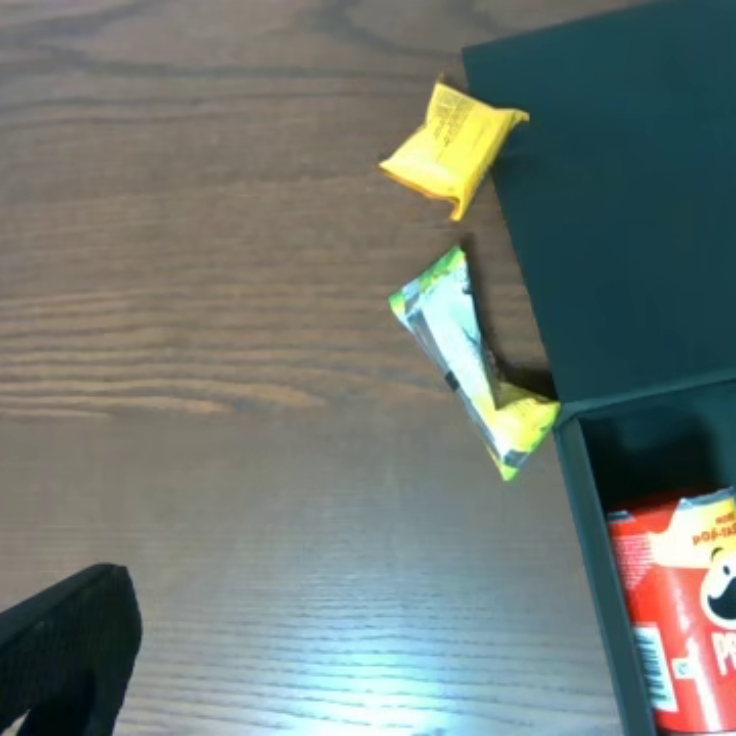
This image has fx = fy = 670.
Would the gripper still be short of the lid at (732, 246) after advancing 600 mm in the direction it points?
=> Nope.
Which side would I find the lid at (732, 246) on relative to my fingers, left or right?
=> Right.
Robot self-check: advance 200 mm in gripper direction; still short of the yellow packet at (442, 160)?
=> Yep.
